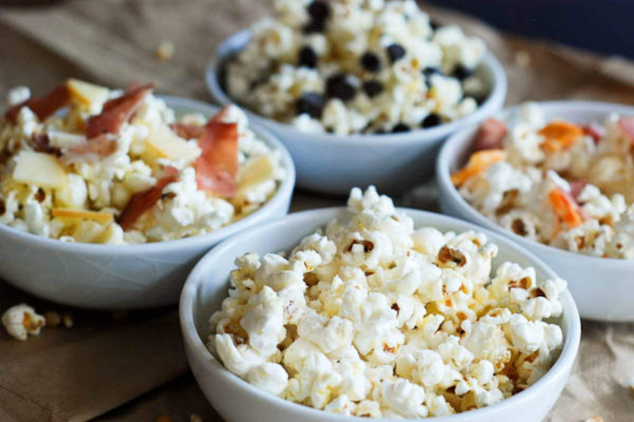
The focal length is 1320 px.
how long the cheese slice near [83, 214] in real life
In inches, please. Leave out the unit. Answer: 0.9
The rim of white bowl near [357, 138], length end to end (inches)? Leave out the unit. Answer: 5.2
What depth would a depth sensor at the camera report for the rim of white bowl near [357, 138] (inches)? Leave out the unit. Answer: 22.1
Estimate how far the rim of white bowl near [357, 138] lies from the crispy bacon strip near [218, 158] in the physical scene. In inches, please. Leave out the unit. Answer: 2.9
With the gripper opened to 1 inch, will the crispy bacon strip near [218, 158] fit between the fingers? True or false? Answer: True
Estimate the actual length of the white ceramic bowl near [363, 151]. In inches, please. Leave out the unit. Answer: 4.9
